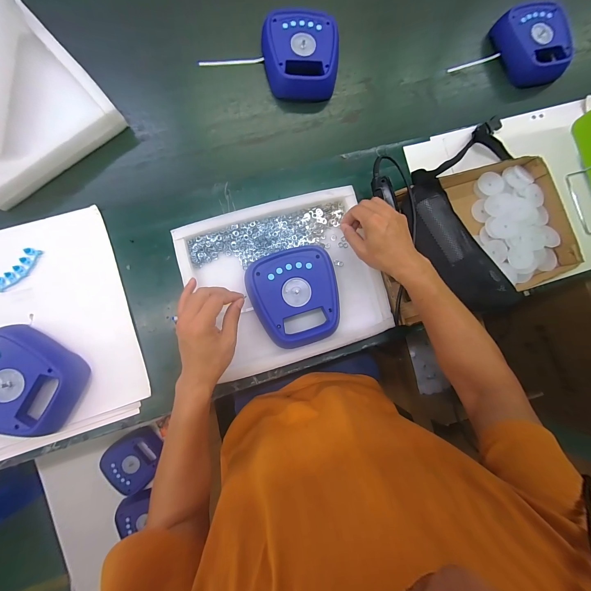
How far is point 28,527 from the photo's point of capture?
3.461 ft

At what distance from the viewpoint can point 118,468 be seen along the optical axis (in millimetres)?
786

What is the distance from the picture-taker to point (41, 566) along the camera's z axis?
1.078 meters

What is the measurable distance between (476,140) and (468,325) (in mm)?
432

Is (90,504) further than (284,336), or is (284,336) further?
(90,504)

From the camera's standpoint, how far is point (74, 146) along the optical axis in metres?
0.490

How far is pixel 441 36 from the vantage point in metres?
0.863

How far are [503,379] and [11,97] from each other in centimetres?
95.5

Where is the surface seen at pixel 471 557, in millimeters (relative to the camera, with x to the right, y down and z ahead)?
(146, 217, 215)

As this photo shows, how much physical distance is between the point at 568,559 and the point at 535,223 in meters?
0.572

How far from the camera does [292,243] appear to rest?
1.652 feet

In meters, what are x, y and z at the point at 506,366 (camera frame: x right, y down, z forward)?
(0.320, 0.107, 0.393)

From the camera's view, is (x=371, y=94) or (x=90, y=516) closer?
(x=90, y=516)

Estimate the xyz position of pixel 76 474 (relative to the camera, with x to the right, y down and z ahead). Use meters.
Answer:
(-0.673, 0.549, 0.794)

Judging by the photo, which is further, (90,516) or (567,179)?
(90,516)

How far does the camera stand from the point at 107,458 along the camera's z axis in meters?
0.786

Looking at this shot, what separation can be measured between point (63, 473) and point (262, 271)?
932 millimetres

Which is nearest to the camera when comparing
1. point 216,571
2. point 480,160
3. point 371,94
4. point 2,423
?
point 216,571

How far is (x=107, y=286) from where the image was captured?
0.567 meters

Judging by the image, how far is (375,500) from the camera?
0.261m

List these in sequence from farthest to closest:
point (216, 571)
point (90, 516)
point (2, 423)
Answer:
point (90, 516)
point (2, 423)
point (216, 571)

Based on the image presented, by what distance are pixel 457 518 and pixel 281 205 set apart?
0.496 metres

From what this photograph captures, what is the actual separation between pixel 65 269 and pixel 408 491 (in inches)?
26.51
